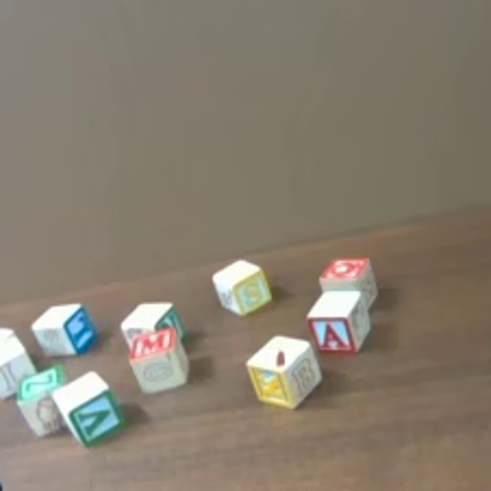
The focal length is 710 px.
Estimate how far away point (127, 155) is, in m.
0.621
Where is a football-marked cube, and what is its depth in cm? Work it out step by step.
Location: (92, 413)
Endpoints: (74, 380), (104, 438)
Span in the image = √((104 - 74)² + (438 - 380)²) = 65 px
Actual span ≈ 4.2 cm
Depth = focal length · actual span / span in the image = 710 · 4.2 / 65 = 45.9 cm
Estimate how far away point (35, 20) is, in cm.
57.3
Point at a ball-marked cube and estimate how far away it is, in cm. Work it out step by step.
Location: (337, 318)
Endpoints: (338, 292), (338, 353)
Span in the image = 353 - 292 = 61 px
Actual span ≈ 4.0 cm
Depth = focal length · actual span / span in the image = 710 · 4.0 / 61 = 46.6 cm
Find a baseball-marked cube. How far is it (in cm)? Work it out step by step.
Location: (61, 329)
Endpoints: (37, 341), (90, 321)
Span in the image = √((90 - 37)² + (341 - 321)²) = 57 px
Actual span ≈ 4.2 cm
Depth = focal length · actual span / span in the image = 710 · 4.2 / 57 = 52.3 cm
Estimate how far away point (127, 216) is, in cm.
64.7
